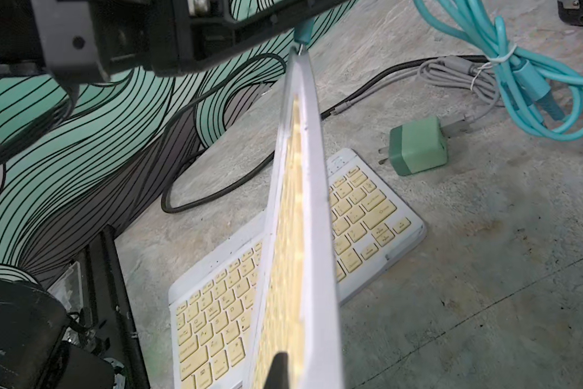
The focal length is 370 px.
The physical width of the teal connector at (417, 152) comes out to 5 cm.
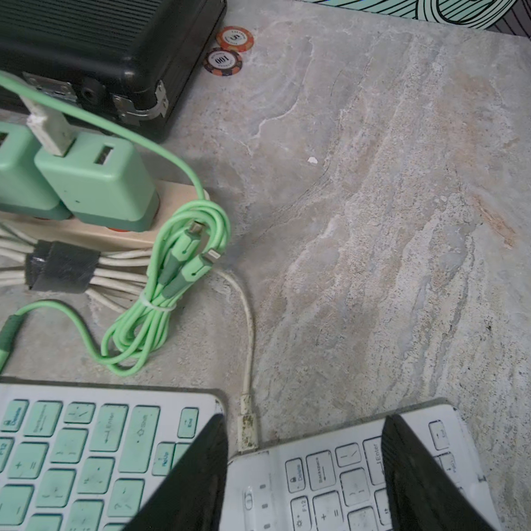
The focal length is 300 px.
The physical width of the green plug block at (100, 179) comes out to 5 cm.
